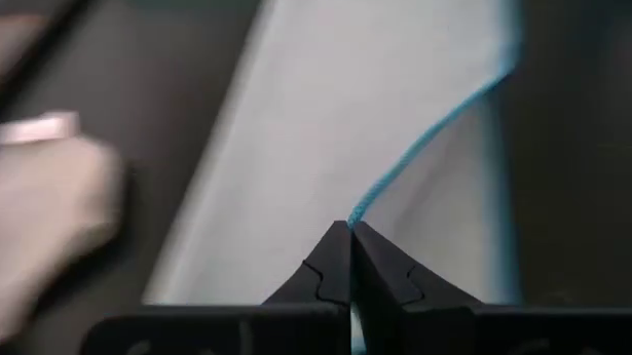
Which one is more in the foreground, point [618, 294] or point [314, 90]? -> Point [618, 294] is in front.
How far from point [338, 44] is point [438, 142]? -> Around 5.1 in.
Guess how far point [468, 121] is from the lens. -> It's about 8.6 in away.
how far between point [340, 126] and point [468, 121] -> Somewhere around 3.4 in.
